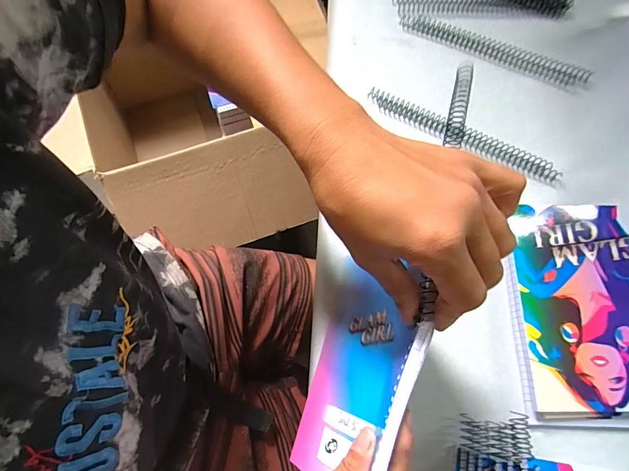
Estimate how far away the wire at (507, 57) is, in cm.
42.9
